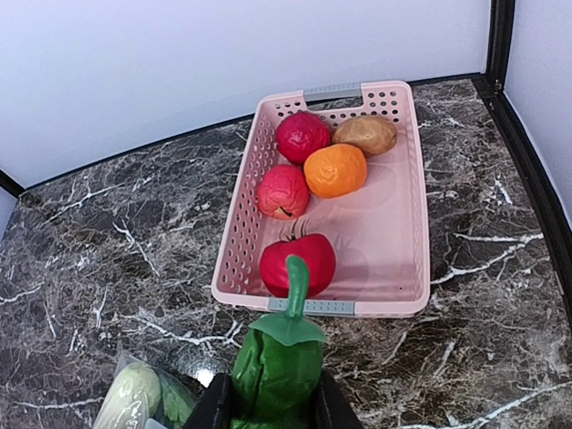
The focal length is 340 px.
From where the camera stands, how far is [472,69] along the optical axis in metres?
0.508

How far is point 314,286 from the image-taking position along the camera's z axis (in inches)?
13.18

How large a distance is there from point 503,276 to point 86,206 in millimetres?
712

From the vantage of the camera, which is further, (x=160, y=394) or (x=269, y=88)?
(x=269, y=88)

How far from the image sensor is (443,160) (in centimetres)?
42.5

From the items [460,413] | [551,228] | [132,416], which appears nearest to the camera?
[460,413]

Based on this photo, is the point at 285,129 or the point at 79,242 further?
the point at 79,242

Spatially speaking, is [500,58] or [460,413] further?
[500,58]

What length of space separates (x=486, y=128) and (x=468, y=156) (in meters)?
0.065

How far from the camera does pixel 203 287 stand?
43.5cm

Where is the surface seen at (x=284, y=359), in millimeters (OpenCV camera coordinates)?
(0, 36, 80)

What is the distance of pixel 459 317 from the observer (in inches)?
12.67

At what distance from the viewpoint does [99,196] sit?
60.9cm

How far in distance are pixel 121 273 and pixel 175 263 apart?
10.5 centimetres

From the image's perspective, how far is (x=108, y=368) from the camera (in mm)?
408

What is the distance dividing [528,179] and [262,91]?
0.447 m

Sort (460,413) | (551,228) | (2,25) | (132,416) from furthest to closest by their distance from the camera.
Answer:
(2,25)
(551,228)
(132,416)
(460,413)

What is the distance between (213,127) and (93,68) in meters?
0.252

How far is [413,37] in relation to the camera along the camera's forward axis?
470 millimetres

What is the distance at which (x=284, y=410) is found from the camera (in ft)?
0.255

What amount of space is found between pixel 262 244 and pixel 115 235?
0.925ft

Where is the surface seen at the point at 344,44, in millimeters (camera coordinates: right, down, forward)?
(95, -267, 488)

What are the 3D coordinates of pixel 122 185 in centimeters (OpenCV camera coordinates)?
(-31.3, -5.6, 60.1)
